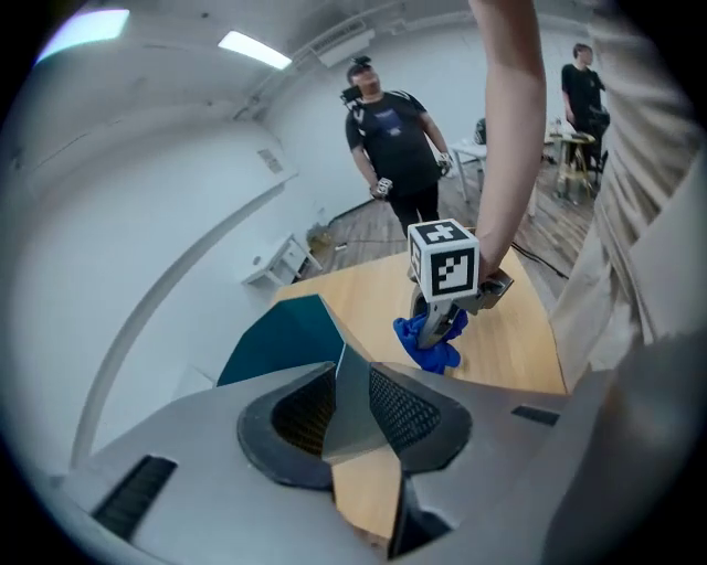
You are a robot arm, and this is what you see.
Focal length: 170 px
**Tell me the distance from the viewpoint to the spot at pixel (280, 228).
A) 2.8 metres B) 1.7 metres**
A

**Tell me the distance from the viewpoint to the spot at pixel (451, 204).
A) 2.1 metres B) 3.5 metres C) 0.8 metres D) 1.3 metres**
A

**Tell me the distance from the viewpoint to the spot at pixel (239, 201).
A) 1.1 metres B) 0.6 metres C) 2.1 metres D) 3.8 metres**
C

**Tell me the distance from the viewpoint to the spot at pixel (399, 167).
A) 0.9 metres B) 0.6 metres**
A

**Tell me the distance from the viewpoint to the spot at pixel (465, 220).
A) 0.8 metres B) 1.2 metres C) 1.8 metres D) 2.7 metres**
C

**Tell me the distance from the viewpoint to the spot at pixel (421, 355).
A) 0.2 metres B) 0.3 metres**
B

